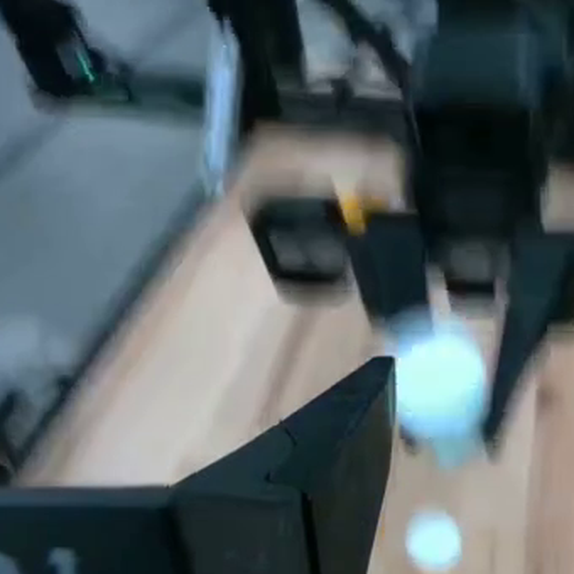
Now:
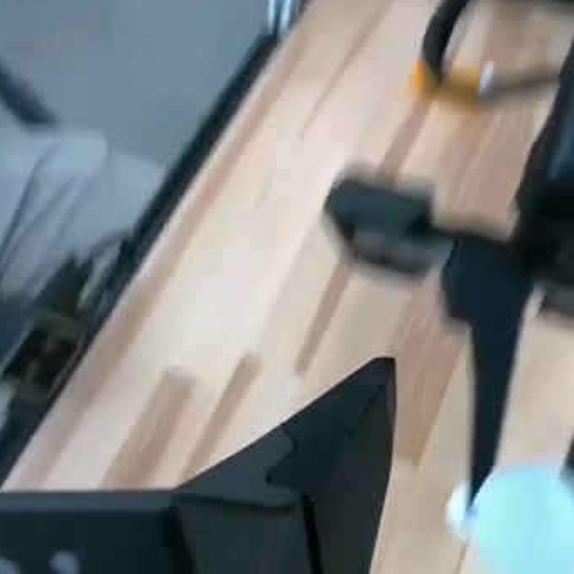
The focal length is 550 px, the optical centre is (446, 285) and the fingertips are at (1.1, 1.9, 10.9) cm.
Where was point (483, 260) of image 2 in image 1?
[389, 237]
